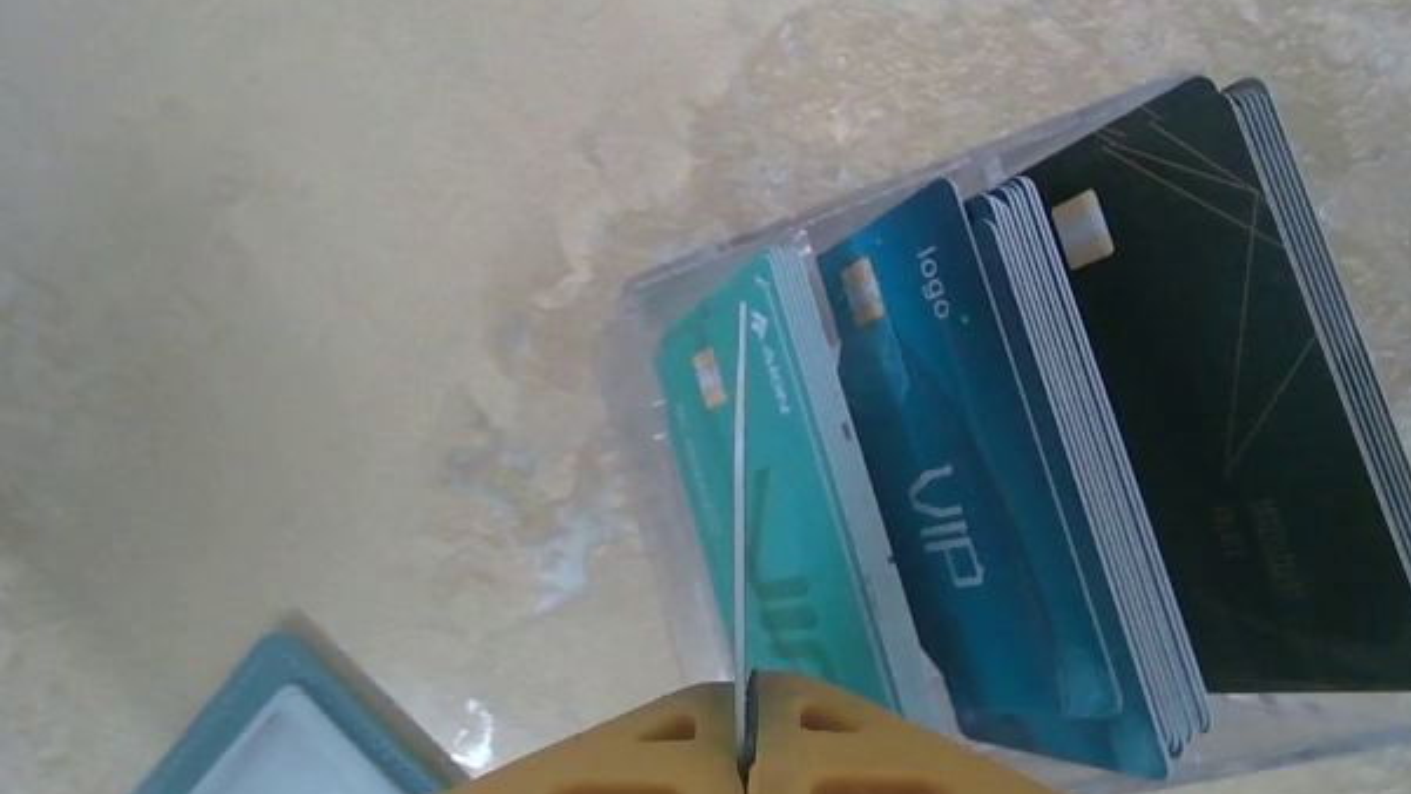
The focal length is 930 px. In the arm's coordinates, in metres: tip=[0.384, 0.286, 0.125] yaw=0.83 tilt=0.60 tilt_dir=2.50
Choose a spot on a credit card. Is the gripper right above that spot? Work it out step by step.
Credit card: at (757, 536)
Where the gripper would land: (782, 632)
Offset right in the image: about -0.005 m
Offset up in the image: about 0.017 m
Image right, in the arm's axes = (cos(yaw), sin(yaw)) = (cos(0.83), sin(0.83)) = (0.675, 0.738)
Image up, in the arm's axes = (-sin(yaw), cos(yaw)) = (-0.738, 0.675)
Move = offset right * image right + offset up * image up = -0.005 * (0.675, 0.738) + 0.017 * (-0.738, 0.675) = (-0.016, 0.008) m
Goal = tip + move = (0.384, 0.286) + (-0.016, 0.008) = (0.368, 0.294) m
Length of the move = sqrt((-0.016)^2 + 0.008^2) = 0.018 m
Lined up (within 0.02 m)? 0.018 < 0.02, so yes
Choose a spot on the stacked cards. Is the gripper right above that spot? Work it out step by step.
Stacked cards: at (940, 468)
Where the gripper would land: (782, 632)
Offset right in the image: about 0.027 m
Offset up in the image: about 0.029 m
Image right, in the arm's axes = (cos(yaw), sin(yaw)) = (cos(0.83), sin(0.83)) = (0.675, 0.738)
Image up, in the arm's axes = (-sin(yaw), cos(yaw)) = (-0.738, 0.675)
Move = offset right * image right + offset up * image up = 0.027 * (0.675, 0.738) + 0.029 * (-0.738, 0.675) = (-0.003, 0.040) m
Goal = tip + move = (0.384, 0.286) + (-0.003, 0.040) = (0.381, 0.326) m
Length of the move = sqrt((-0.003)^2 + 0.040^2) = 0.040 m
Lined up (within 0.02 m)? 0.040 >= 0.02, so no
